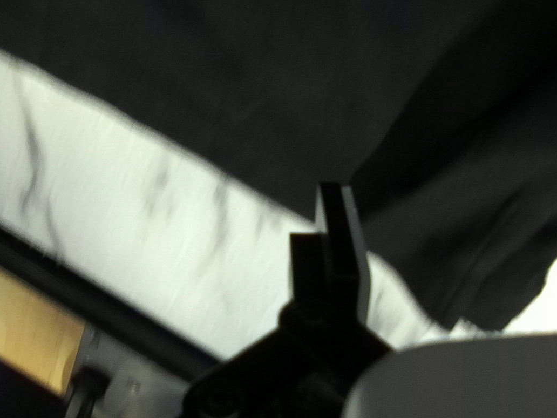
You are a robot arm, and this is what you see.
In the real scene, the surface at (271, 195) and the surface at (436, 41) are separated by 0.095 m, point to point.
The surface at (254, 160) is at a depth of 0.244 m.
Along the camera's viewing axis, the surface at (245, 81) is 0.225 m out.
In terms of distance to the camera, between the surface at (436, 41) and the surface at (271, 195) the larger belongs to the surface at (271, 195).
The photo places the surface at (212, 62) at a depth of 0.225 m.
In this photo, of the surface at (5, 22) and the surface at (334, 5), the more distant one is the surface at (5, 22).
